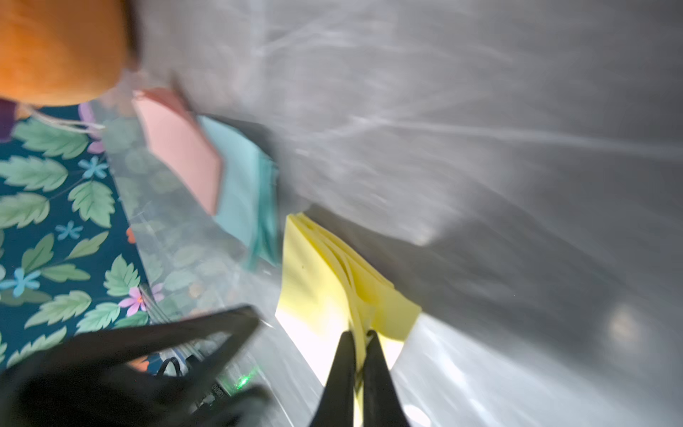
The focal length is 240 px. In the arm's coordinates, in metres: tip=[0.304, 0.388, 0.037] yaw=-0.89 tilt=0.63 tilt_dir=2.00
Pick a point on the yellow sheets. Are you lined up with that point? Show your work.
Yellow sheets: pixel (314, 281)
Spot straight below the gripper: (368, 326)
Gap right in the picture ≈ -0.031 m
Gap up in the picture ≈ 0.010 m
Picture right, in the arm's axes = (cos(yaw), sin(yaw)) = (cos(-0.89), sin(-0.89)) = (0.629, -0.777)
Picture up, in the arm's axes = (-sin(yaw), cos(yaw)) = (0.777, 0.629)
Move = gap right × picture right + gap up × picture up = -0.031 × (0.629, -0.777) + 0.010 × (0.777, 0.629) = (-0.012, 0.030) m
New position = tip + move = (0.304, 0.388) + (-0.012, 0.030) = (0.292, 0.418) m
Length of the move = √((-0.012)² + 0.030²) = 0.032 m
Lined up (within 0.02 m)? 0.032 ≥ 0.02, so no
